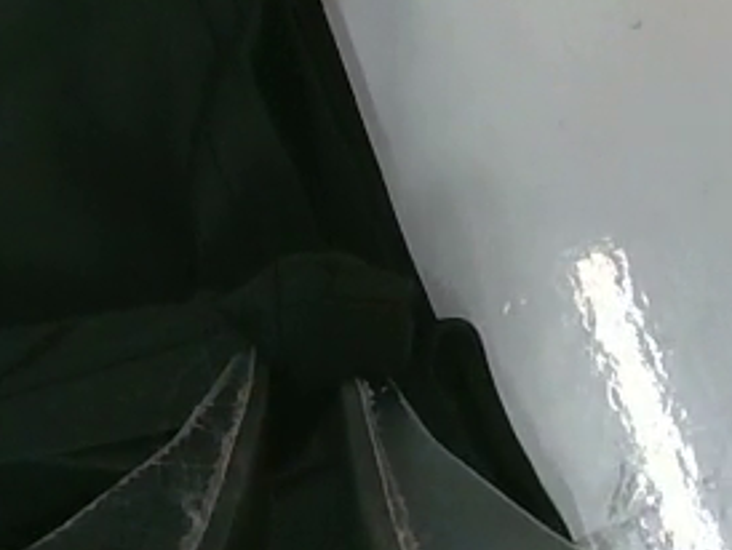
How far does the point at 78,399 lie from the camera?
194mm

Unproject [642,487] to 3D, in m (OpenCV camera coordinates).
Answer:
(0.049, 0.038, 0.190)

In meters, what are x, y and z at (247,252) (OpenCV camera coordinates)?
(-0.021, -0.004, 0.187)

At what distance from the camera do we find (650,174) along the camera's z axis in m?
0.185

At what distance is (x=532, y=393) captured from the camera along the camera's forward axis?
0.626 ft

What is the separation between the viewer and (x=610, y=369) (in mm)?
189

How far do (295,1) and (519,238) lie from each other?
0.192 ft

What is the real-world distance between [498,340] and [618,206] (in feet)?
0.105

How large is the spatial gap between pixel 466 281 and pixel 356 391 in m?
0.067

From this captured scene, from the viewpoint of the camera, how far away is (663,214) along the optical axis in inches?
7.31

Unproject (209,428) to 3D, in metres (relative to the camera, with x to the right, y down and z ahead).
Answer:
(-0.017, 0.017, 0.113)

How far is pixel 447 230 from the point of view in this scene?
18.9cm

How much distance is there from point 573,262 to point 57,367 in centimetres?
9.7

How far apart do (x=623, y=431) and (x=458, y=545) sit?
114 mm

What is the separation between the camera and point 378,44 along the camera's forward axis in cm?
18.8

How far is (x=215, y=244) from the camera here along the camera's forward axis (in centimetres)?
18.8

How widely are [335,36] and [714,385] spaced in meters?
0.092

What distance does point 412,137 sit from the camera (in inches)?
7.42
